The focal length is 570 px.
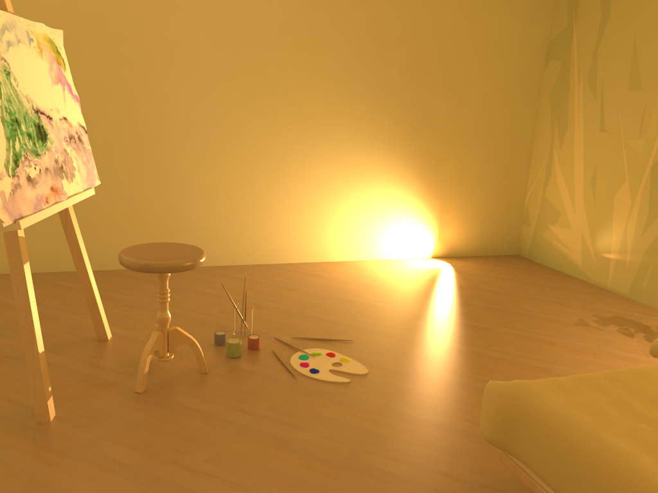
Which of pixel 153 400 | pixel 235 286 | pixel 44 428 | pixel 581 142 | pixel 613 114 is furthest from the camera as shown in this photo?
pixel 581 142

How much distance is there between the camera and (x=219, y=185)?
13.2 feet

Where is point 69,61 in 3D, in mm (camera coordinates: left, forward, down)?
(1606, 3530, -1144)

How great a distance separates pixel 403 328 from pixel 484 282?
4.12ft

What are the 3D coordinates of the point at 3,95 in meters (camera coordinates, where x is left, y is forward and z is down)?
(1.12, 1.96, -0.52)

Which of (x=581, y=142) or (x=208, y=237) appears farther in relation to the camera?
(x=581, y=142)

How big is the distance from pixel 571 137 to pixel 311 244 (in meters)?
2.21

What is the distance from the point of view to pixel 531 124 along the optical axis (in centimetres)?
482

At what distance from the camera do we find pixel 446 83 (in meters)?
4.46

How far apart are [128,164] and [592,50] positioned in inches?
136

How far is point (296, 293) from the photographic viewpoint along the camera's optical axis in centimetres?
367

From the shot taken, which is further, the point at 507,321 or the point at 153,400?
the point at 507,321

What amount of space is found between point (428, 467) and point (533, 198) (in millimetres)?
3485

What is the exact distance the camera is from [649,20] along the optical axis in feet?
12.5

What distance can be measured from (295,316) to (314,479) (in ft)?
4.85

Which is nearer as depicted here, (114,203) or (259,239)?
(114,203)

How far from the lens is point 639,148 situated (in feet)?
12.8

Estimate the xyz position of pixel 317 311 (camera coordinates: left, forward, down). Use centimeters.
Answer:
(7, 337, 38)

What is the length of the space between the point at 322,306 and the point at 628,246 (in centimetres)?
224

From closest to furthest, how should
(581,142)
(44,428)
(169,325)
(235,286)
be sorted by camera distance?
(44,428), (169,325), (235,286), (581,142)

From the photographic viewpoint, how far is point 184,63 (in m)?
3.76

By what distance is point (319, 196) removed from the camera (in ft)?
14.2

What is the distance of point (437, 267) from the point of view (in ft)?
14.8
